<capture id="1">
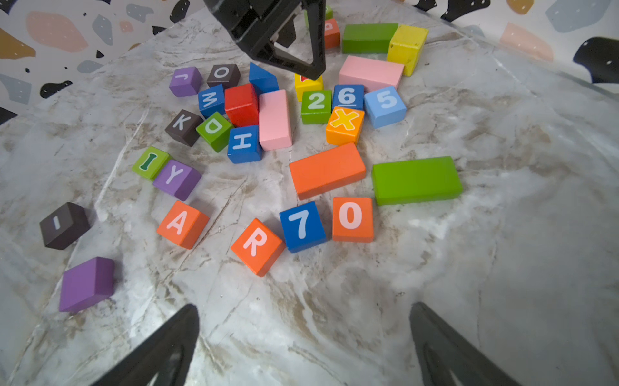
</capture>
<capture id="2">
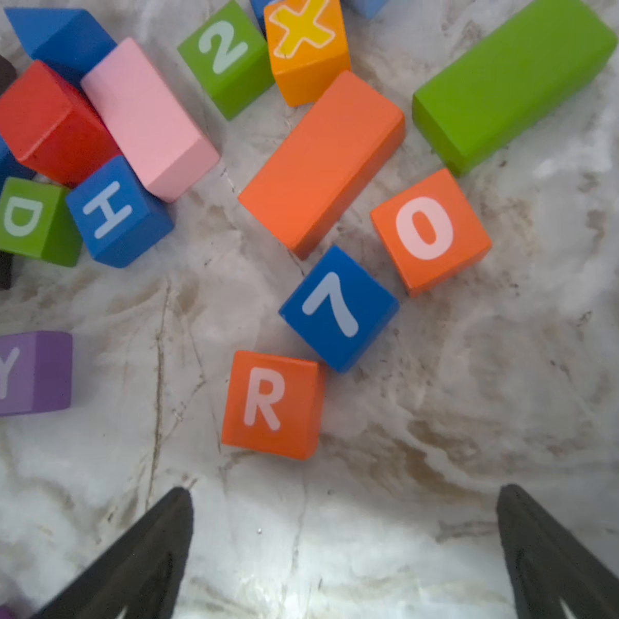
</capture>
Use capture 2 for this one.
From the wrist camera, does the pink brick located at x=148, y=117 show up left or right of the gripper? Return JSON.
{"result": "left"}
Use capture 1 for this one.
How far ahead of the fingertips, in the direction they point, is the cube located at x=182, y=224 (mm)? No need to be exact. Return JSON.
{"result_mm": 85}
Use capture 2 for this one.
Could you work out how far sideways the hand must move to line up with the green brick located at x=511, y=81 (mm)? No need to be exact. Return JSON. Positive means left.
{"left_mm": -53}
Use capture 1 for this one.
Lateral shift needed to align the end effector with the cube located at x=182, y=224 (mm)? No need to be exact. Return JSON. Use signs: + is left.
{"left_mm": 102}
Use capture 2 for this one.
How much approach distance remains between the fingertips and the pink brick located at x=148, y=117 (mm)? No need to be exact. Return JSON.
{"result_mm": 90}
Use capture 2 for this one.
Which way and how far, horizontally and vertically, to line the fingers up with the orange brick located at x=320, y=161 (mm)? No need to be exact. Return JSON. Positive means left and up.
{"left_mm": 10, "up_mm": 76}
